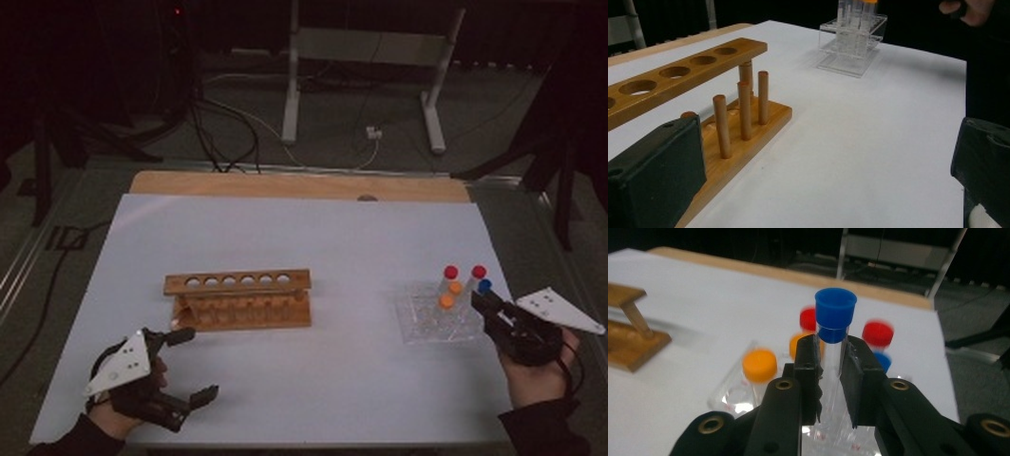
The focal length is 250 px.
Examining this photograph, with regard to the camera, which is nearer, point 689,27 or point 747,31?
point 747,31

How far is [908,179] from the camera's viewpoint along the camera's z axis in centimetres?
23.3

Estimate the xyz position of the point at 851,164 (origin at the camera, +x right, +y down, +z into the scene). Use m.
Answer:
(0.042, 0.048, 0.245)

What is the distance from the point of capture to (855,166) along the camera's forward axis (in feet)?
0.795

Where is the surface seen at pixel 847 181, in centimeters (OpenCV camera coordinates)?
(3.4, 6.0, 22.5)

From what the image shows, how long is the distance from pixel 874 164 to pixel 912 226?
0.223 ft

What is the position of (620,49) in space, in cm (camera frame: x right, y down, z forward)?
(-148.6, -50.5, 194.9)

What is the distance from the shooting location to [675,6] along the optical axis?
7.357 feet

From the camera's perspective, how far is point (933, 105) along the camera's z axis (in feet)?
1.169

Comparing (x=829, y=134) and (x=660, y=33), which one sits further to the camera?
(x=660, y=33)

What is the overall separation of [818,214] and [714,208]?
0.261ft

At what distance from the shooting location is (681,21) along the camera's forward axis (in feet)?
7.714

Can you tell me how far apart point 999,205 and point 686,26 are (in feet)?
9.161

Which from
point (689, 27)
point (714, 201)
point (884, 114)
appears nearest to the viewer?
point (714, 201)

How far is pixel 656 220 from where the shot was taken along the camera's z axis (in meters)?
0.062

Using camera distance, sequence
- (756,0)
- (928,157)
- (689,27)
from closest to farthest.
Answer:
(928,157)
(756,0)
(689,27)

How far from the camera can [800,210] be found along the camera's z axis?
196 mm

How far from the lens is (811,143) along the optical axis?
267 mm

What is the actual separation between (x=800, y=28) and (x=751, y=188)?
20.93 inches

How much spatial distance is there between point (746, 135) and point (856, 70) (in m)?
0.265

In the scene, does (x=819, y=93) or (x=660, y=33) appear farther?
(x=660, y=33)

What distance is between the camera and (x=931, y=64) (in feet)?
1.637
